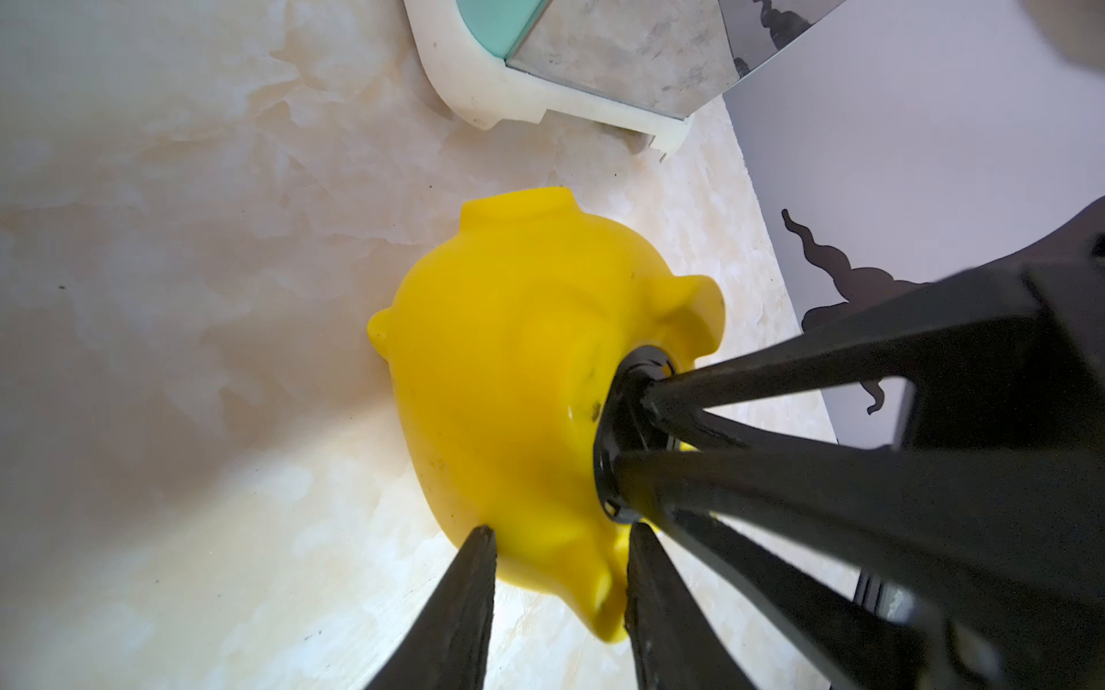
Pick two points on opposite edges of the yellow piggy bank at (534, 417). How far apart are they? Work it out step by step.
Physical span ≈ 9.7 cm
Endpoints: (455, 544), (646, 241)
Span in pixels = √((646 - 455)² + (544 - 241)²) = 358 px
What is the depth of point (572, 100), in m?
0.191
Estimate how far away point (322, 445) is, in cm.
14.1
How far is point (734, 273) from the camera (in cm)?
34.5
